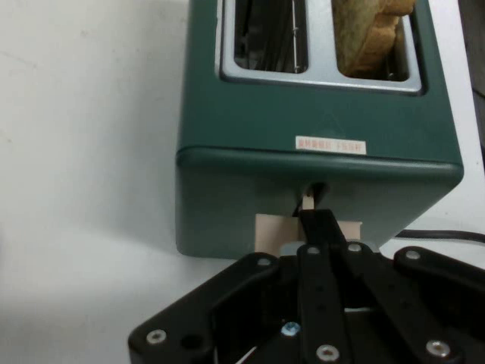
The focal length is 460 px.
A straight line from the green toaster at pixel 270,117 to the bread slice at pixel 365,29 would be 7.8 centimetres long.
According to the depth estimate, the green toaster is 19.5 centimetres from the camera.
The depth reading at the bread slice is 23.0 centimetres.
